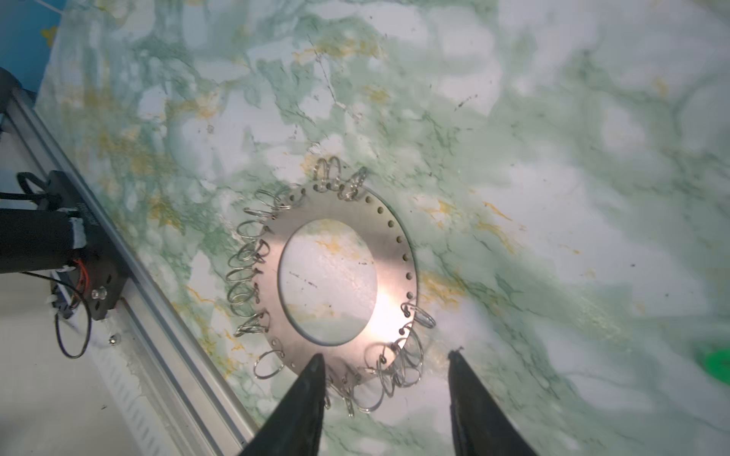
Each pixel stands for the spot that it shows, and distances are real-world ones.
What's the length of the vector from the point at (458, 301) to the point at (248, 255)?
166 mm.
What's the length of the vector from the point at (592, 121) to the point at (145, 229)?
371 mm.
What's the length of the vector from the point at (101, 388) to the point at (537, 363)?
414 mm.
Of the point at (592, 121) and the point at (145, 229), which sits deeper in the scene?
The point at (145, 229).
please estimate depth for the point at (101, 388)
271 mm.
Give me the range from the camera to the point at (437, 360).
157 mm.
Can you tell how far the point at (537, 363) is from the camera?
139 mm.
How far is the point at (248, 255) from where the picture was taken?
209 mm.
